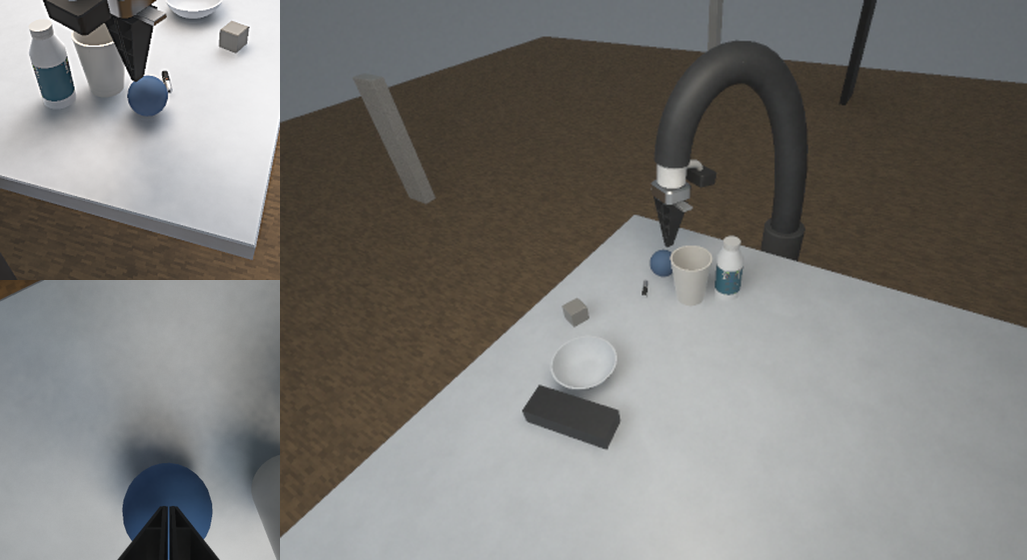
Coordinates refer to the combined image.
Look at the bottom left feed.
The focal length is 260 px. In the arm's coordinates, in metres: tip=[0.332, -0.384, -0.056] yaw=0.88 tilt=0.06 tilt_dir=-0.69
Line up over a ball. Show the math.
Ball: at (167, 492)
Where the gripper would land: (168, 505)
Offset right in the picture ≈ 0.000 m
Offset up in the picture ≈ 0.005 m
Picture right, in the arm's axes = (cos(yaw), sin(yaw)) = (cos(0.88), sin(0.88)) = (0.637, 0.771)
Picture up, in the arm's axes = (-sin(yaw), cos(yaw)) = (-0.771, 0.637)
Move = offset right · picture right + offset up · picture up = 0.000 · (0.637, 0.771) + 0.005 · (-0.771, 0.637) = (-0.004, 0.003) m
New position = tip + move = (0.332, -0.384) + (-0.004, 0.003) = (0.328, -0.381) m
Length of the move = √((-0.004)² + 0.003²) = 0.005 m
Lined up before the move (within 0.02 m)? 0.005 < 0.02, so yes
